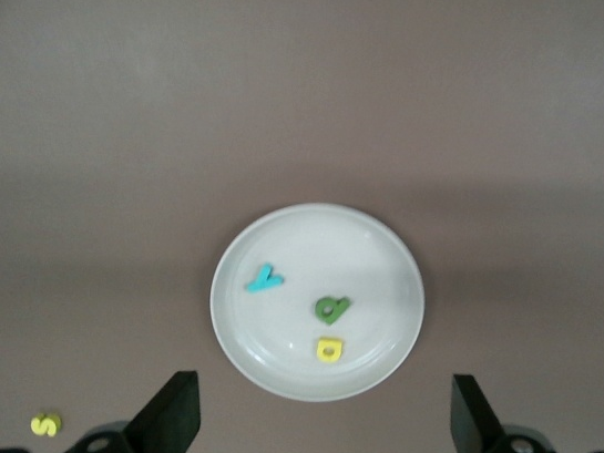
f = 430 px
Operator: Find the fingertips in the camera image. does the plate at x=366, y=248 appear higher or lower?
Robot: higher
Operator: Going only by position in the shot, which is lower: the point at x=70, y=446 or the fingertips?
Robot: the point at x=70, y=446
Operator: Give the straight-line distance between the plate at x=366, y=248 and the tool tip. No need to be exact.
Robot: roughly 10 in
